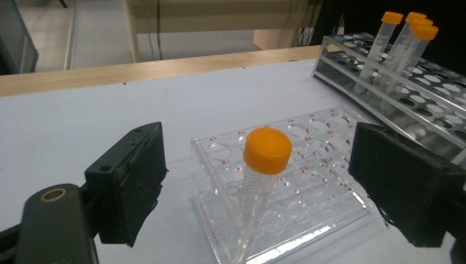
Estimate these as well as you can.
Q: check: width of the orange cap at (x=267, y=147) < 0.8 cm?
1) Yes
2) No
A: 2) No
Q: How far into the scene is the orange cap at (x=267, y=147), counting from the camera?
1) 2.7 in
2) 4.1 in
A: 2) 4.1 in
